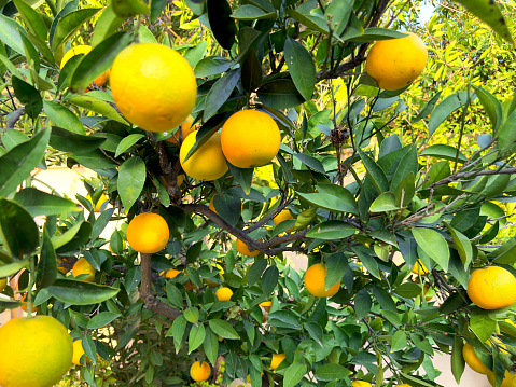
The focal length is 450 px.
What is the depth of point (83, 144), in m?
0.56
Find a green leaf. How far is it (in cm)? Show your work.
Pixel: (81, 292)
Endpoints: (46, 289), (115, 294)
Span in pixels = sqrt((115 - 46)**2 + (294 - 289)**2) = 69 px
Physical span ~ 7.3 cm
Distance = focal length * physical span / span in pixels = 450 * 7.3 / 69 = 47.6 cm
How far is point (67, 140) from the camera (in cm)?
55.0
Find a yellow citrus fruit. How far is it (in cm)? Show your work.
Pixel: (153, 86)
Endpoints: (124, 49), (181, 122)
Span in pixels = sqrt((181 - 124)**2 + (122 - 49)**2) = 93 px
Physical span ~ 7.5 cm
Distance = focal length * physical span / span in pixels = 450 * 7.5 / 93 = 36.3 cm
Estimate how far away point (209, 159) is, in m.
0.56
